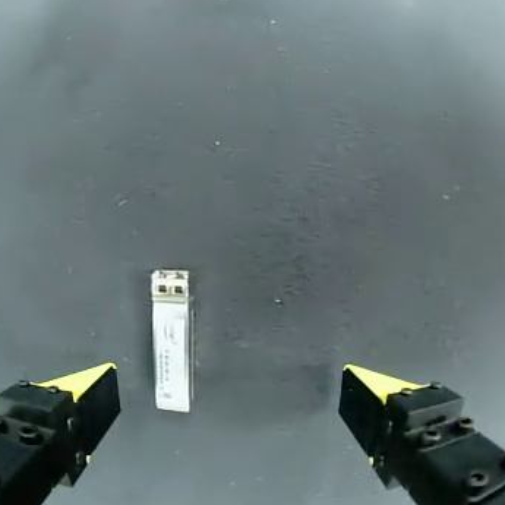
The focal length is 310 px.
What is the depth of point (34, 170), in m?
0.13
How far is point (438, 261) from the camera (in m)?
0.11
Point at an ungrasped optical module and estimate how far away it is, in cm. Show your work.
Position in the image: (171, 338)
Edges: (152, 341), (191, 341)
Apparent size = 191 - 152 = 39 px
True size ≈ 1.5 cm
Distance from the camera = focal length × true size / apparent size = 310 × 1.5 / 39 = 11.9 cm
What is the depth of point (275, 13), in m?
0.12
